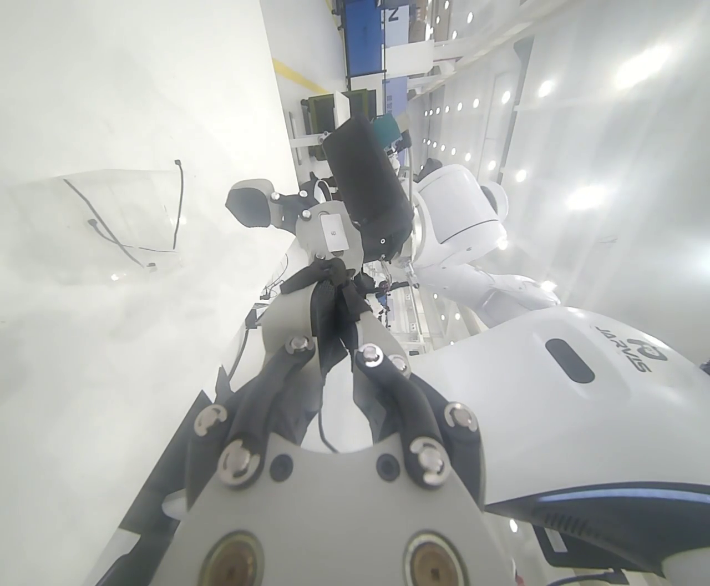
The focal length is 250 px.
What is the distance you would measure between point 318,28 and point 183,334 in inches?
188.92

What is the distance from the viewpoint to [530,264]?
4690 millimetres

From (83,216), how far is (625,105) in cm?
537.0

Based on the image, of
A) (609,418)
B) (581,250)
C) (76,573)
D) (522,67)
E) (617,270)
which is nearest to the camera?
(76,573)

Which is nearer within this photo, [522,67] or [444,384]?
[444,384]

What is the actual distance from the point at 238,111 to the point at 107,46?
23.5 cm

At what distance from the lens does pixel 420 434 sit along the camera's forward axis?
0.06m

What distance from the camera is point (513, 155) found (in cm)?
489.9

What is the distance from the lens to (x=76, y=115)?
20.5cm

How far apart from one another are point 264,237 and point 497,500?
556 millimetres

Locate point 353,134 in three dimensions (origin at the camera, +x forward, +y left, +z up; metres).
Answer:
(0.143, -0.007, 0.091)

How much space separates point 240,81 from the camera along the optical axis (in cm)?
44.8

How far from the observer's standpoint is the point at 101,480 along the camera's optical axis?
0.701 feet

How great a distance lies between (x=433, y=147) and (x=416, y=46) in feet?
6.47

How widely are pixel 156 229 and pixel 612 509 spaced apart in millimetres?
559

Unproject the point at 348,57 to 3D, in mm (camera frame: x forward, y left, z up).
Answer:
(4350, -124, 4103)

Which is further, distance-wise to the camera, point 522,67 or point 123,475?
point 522,67

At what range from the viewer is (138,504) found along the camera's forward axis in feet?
1.73

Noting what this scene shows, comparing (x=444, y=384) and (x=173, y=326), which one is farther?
(x=444, y=384)

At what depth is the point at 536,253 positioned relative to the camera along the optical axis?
456.9 centimetres

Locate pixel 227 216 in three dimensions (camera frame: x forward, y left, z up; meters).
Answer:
(0.403, 0.186, 0.122)

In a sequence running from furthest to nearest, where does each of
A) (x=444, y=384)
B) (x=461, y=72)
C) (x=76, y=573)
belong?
(x=461, y=72) → (x=444, y=384) → (x=76, y=573)

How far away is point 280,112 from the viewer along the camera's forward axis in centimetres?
62.3
